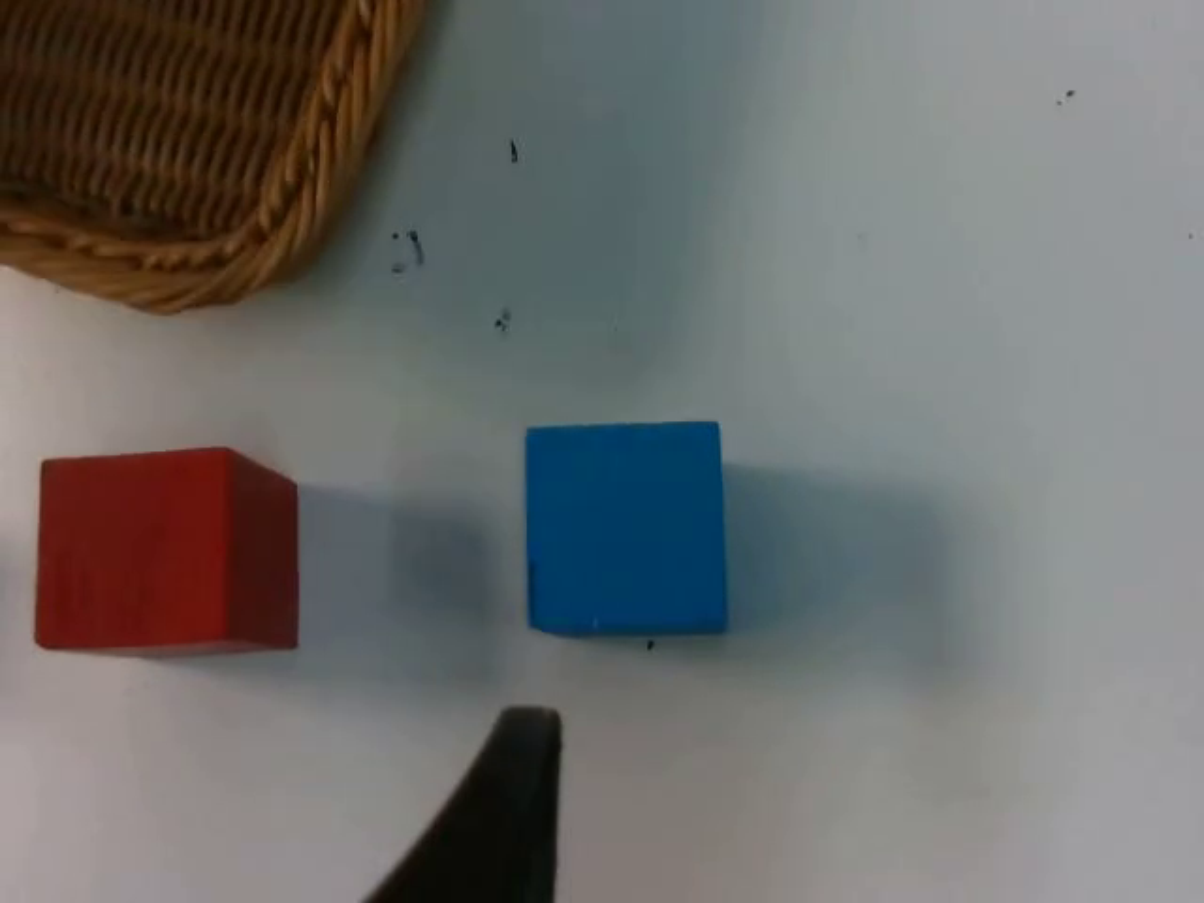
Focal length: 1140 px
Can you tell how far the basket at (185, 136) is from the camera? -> It's 36.4 cm away.
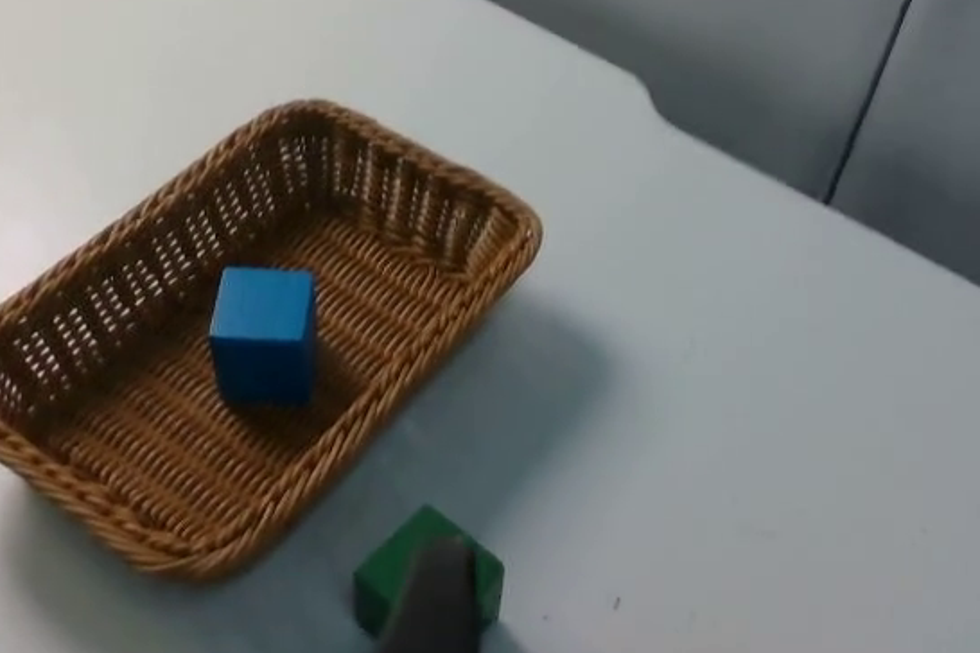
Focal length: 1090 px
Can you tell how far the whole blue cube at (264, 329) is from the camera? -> It's 56.2 cm away.
